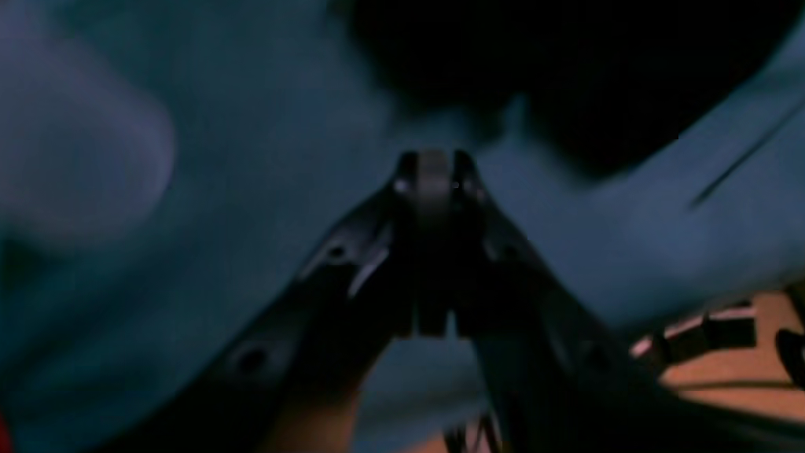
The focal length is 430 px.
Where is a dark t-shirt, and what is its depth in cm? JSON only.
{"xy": [592, 40], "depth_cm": 27.9}
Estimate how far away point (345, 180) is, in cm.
24.3
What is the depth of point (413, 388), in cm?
22.2
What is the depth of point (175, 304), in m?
0.219
